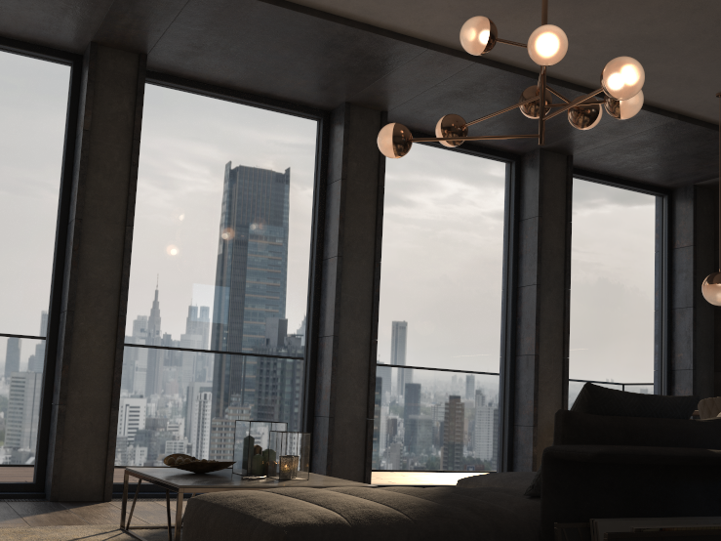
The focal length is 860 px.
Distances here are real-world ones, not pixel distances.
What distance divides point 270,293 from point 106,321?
4.36ft

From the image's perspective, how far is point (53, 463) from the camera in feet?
17.5

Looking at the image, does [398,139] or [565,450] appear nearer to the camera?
[565,450]

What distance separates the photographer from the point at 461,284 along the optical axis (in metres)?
7.36

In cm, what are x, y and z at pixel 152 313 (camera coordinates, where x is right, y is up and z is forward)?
(-147, -31, 606)

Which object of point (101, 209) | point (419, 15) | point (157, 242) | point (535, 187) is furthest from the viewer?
point (535, 187)

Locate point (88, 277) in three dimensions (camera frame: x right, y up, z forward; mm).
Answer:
(-1777, -49, 5616)

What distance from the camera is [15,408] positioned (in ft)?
18.2

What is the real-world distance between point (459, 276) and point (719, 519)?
183 inches

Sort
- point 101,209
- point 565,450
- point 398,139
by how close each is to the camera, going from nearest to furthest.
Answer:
point 565,450 → point 398,139 → point 101,209

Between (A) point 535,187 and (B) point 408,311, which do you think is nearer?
(B) point 408,311

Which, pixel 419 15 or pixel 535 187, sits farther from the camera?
pixel 535 187

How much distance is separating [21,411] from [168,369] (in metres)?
1.01

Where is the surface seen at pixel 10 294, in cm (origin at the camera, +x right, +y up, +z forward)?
(-229, -16, 563)

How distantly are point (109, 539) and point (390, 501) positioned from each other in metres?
1.74

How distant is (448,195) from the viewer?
7404 mm

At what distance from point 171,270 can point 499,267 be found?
2933 millimetres

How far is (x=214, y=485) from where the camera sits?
350cm

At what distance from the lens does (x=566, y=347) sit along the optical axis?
745 cm

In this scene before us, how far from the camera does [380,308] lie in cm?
695

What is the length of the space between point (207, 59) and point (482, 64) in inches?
74.1

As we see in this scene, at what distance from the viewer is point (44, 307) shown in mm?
5718

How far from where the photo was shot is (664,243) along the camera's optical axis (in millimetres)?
8590
